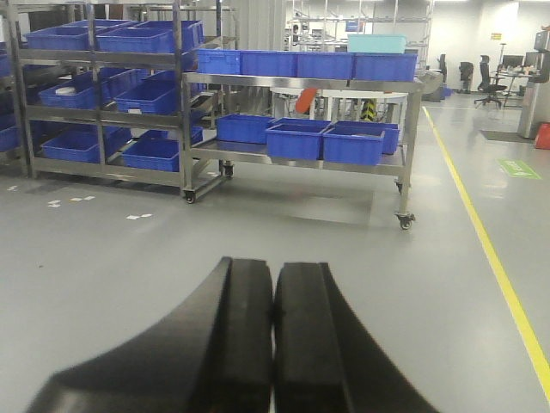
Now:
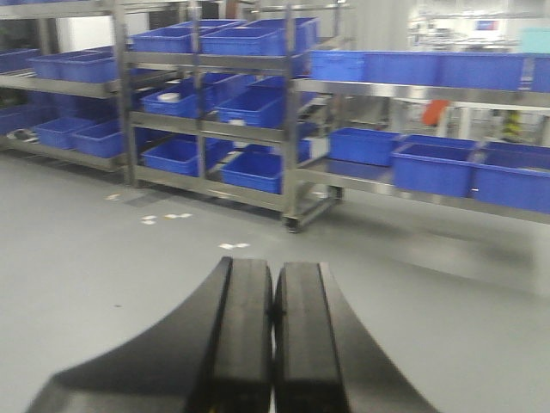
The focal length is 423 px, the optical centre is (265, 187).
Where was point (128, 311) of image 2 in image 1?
[132, 310]
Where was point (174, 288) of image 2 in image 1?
[178, 288]
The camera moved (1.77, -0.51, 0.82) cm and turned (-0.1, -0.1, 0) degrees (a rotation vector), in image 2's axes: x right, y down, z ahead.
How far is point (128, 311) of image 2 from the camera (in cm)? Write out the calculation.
Match in image 1: (132, 310)
Lens distortion: small
With the camera's turn undone = (132, 310) rotated by (0.1, 0.1, 0) degrees = (133, 309)
Parallax in x = 133 - 128 = 5 px, too small to triangulate
Depth ~ 178.6 cm
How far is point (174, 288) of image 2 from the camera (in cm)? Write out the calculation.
Match in image 1: (178, 288)
Lens distortion: small
With the camera's turn undone = (178, 288) rotated by (0.1, 0.1, 0) degrees = (179, 287)
Parallax in x = 179 - 174 = 5 px, too small to triangulate
Depth ~ 195.8 cm
